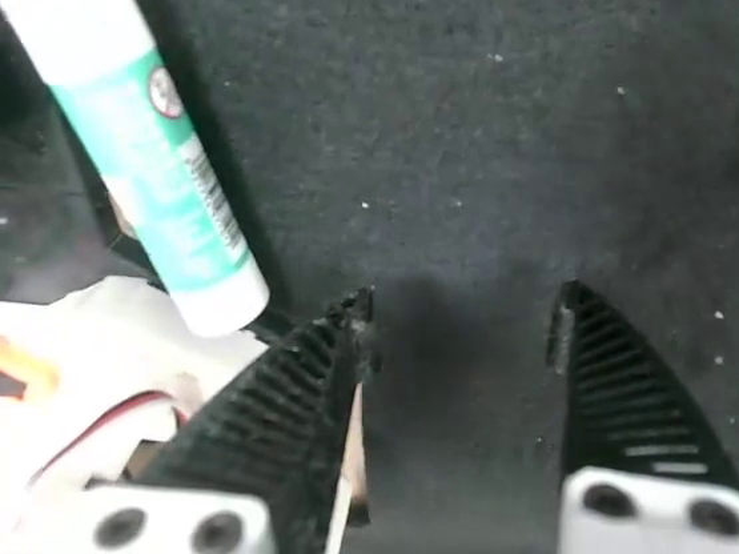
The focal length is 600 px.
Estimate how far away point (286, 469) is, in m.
0.086
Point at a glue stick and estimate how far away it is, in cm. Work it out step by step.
Location: (145, 143)
Edges: (88, 154), (183, 109)
Size in pixels = √((183 - 88)² + (154 - 109)²) = 105 px
Actual size ≈ 1.9 cm
Depth = focal length · actual size / size in pixels = 600 · 1.9 / 105 = 10.9 cm
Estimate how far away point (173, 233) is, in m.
0.122
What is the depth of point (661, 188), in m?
0.122
